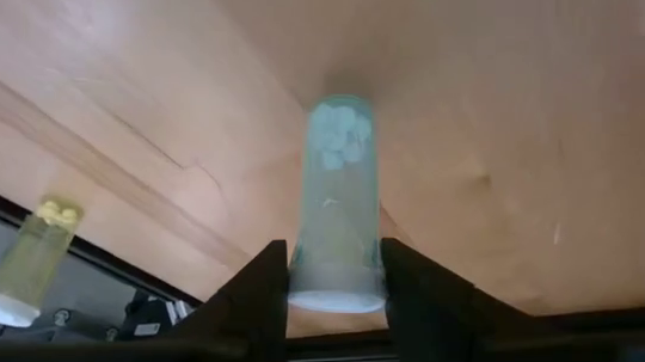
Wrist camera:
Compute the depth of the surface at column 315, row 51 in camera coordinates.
12.3 cm
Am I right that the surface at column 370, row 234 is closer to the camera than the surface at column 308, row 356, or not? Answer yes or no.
yes
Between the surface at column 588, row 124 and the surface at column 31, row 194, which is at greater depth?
the surface at column 31, row 194
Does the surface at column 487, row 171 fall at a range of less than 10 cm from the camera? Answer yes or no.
no
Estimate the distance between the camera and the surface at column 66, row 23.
12.2 cm
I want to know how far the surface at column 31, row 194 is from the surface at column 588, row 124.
26.3 cm
